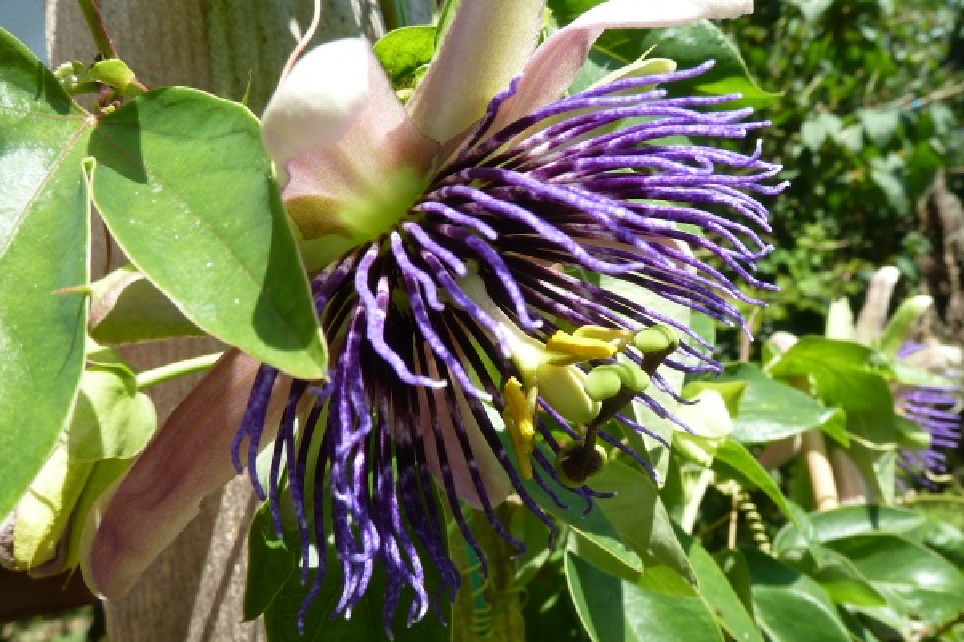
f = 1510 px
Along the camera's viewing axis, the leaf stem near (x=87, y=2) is 30.4 cm out.
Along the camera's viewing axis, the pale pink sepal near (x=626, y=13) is 27.7 cm out.
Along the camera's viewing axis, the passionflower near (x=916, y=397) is 59.1 cm out.
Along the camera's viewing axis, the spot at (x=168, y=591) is 40.4 cm out.
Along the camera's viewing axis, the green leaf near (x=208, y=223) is 25.1 cm out.
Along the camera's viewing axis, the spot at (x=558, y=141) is 30.1 cm out.
